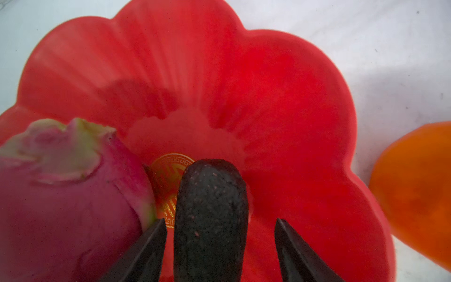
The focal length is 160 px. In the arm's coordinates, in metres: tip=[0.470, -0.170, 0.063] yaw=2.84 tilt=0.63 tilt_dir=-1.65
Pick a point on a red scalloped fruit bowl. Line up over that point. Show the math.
Red scalloped fruit bowl: at (201, 88)
Where the gripper would land: (221, 230)
Error right in the image ≈ -0.019 m
Error up in the image ≈ 0.094 m
Image right, in the arm's axes = (cos(yaw), sin(yaw)) = (cos(2.84), sin(2.84)) = (-0.955, 0.297)
Image up, in the arm's axes = (-sin(yaw), cos(yaw)) = (-0.297, -0.955)
Move = error right × image right + error up × image up = -0.019 × (-0.955, 0.297) + 0.094 × (-0.297, -0.955) = (-0.010, -0.095) m
Goal = tip + move = (0.470, -0.170) + (-0.010, -0.095) = (0.460, -0.265) m
Length of the move = √((-0.010)² + (-0.095)²) = 0.096 m
Already lined up (within 0.02 m)? 0.096 ≥ 0.02, so no
